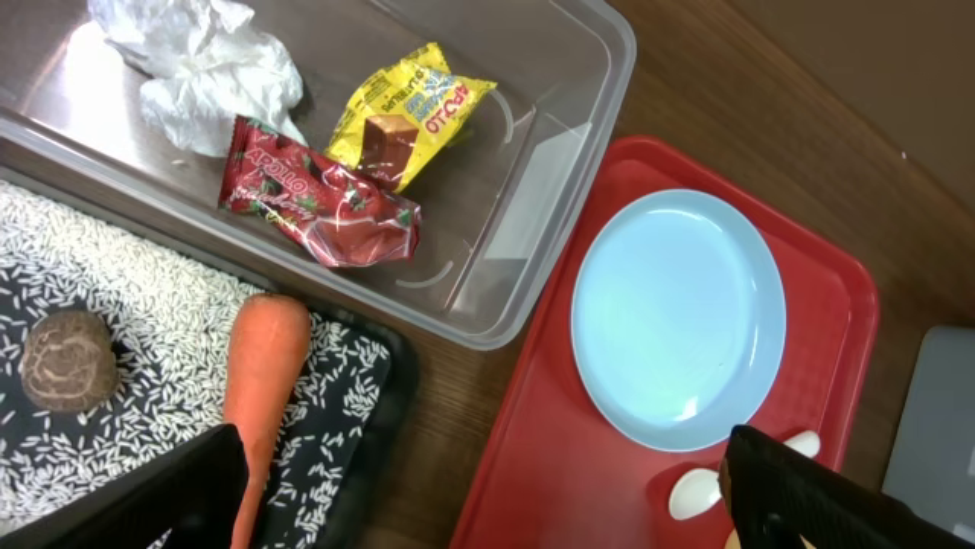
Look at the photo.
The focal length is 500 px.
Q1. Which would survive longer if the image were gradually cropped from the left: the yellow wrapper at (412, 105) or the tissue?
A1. The yellow wrapper.

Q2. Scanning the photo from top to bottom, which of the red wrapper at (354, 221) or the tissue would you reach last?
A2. The red wrapper.

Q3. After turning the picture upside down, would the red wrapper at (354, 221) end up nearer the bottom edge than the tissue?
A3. No.

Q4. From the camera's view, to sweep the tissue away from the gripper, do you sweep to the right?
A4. No.

